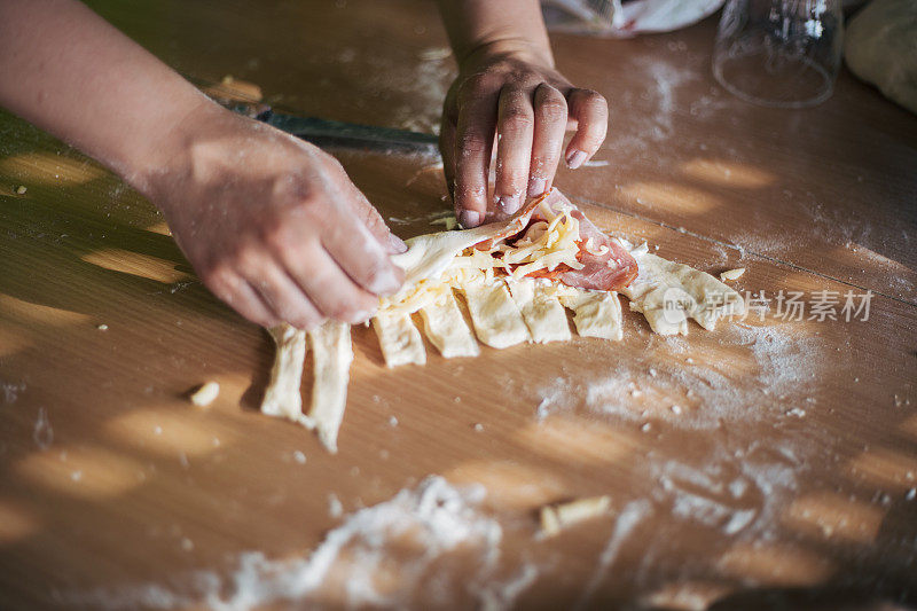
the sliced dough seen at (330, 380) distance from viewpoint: 59.2cm.
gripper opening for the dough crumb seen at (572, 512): 1.2cm.
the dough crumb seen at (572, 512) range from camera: 54.3cm.
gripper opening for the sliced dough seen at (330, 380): 2.0cm.
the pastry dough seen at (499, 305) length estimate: 29.1cm.
